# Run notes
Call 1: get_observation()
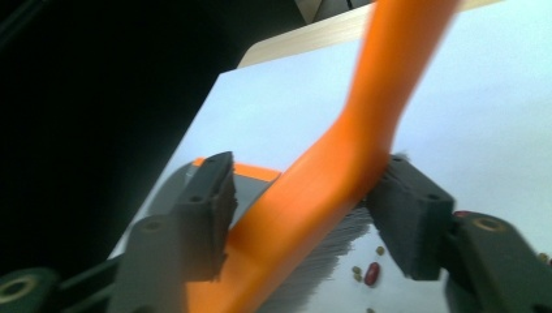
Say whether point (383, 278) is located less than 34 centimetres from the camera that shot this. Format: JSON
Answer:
{"result": true}
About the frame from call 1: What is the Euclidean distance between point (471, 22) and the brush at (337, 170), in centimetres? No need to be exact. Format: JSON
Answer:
{"result_cm": 26}
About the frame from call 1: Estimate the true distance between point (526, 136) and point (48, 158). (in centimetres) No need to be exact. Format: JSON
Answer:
{"result_cm": 112}
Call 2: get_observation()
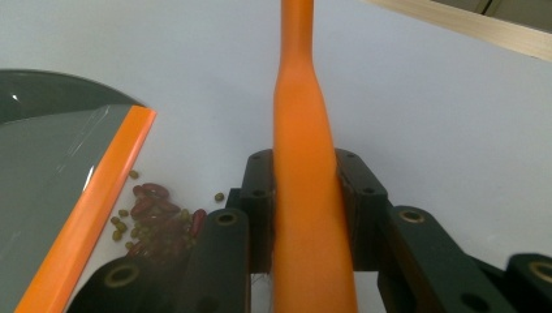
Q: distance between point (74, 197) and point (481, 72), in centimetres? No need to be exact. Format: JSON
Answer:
{"result_cm": 31}
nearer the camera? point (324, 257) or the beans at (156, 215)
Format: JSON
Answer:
{"result": "point (324, 257)"}
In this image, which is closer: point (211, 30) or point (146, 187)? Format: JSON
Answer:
{"result": "point (146, 187)"}
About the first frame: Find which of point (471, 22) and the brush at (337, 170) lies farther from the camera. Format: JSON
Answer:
{"result": "point (471, 22)"}
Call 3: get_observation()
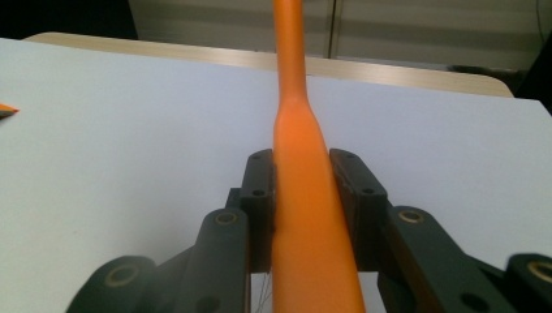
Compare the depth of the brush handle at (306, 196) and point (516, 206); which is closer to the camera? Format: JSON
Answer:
{"result": "brush handle at (306, 196)"}
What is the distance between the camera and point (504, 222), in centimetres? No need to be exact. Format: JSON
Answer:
{"result_cm": 18}
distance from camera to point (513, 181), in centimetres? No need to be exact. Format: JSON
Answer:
{"result_cm": 21}
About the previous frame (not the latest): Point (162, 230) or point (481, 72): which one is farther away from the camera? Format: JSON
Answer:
{"result": "point (481, 72)"}
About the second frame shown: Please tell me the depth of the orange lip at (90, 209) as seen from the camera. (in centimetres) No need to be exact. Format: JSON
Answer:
{"result_cm": 15}
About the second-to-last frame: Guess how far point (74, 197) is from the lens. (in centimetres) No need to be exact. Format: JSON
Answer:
{"result_cm": 15}
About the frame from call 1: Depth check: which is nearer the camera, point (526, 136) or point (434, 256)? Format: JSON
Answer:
{"result": "point (434, 256)"}
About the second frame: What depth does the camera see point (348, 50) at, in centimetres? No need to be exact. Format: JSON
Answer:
{"result_cm": 25}
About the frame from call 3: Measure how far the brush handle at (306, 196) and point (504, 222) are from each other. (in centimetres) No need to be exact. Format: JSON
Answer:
{"result_cm": 17}
